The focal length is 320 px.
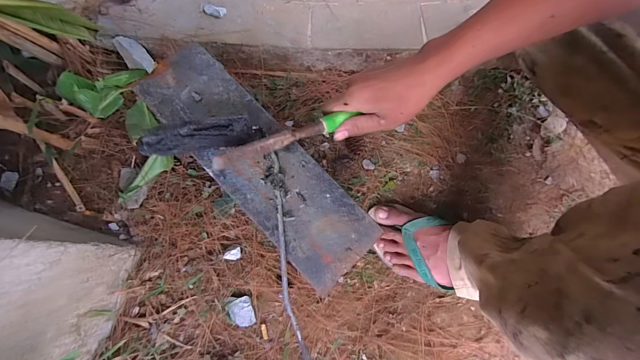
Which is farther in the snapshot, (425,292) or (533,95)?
(533,95)

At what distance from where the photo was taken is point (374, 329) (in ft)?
1.69

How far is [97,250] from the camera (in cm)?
43.1

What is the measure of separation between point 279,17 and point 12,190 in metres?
0.54

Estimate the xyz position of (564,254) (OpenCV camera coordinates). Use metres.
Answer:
(0.161, 0.049, 0.211)

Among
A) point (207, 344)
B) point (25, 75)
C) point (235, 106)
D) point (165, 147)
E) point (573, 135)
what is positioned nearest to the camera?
point (165, 147)

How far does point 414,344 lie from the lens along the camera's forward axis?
1.673 feet

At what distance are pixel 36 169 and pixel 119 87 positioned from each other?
7.46 inches

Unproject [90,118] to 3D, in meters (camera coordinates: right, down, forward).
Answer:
(-0.390, -0.105, 0.547)

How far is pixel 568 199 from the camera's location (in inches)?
22.98

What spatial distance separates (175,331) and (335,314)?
25.1 centimetres

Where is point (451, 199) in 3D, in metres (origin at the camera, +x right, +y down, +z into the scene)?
(0.234, 0.034, 0.575)

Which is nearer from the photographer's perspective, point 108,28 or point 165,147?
point 165,147

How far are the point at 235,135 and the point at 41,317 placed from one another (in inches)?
12.32

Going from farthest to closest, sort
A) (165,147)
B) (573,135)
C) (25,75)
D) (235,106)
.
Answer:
(573,135) → (25,75) → (235,106) → (165,147)

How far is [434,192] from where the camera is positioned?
1.903ft

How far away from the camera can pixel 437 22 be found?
23.09 inches

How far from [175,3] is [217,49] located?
0.391 feet

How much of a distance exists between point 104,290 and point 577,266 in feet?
1.79

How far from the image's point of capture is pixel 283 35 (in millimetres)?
566

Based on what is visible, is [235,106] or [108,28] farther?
[108,28]

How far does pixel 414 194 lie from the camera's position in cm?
58.0

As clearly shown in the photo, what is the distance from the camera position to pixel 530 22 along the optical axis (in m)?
0.32
